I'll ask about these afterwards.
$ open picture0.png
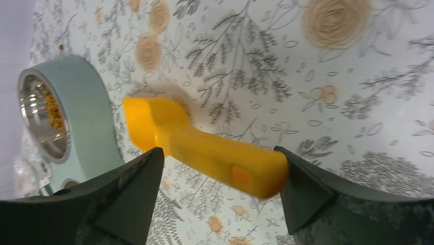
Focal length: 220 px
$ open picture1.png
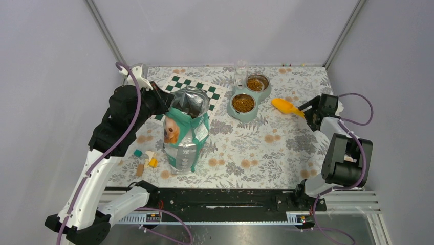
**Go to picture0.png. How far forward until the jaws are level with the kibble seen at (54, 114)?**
The remaining forward travel before the fingers are even with the kibble seen at (54, 114) is 5.8 inches.

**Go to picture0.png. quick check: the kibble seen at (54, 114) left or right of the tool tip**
Horizontally, the kibble seen at (54, 114) is offset from the gripper to the left.

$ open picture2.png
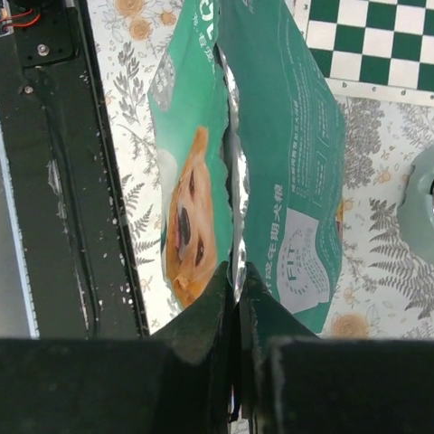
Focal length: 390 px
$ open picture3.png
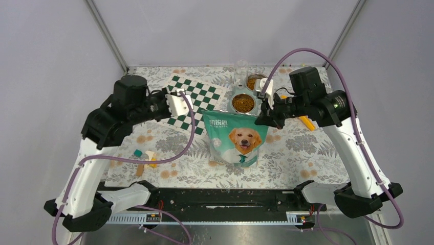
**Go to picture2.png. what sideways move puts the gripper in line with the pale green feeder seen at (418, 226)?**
Measured sideways from the fingers, the position of the pale green feeder seen at (418, 226) is 8.1 inches right.

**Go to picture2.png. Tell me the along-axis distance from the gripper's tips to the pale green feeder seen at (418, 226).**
For the fingertips to be even with the pale green feeder seen at (418, 226), the arm must advance 8.0 inches.

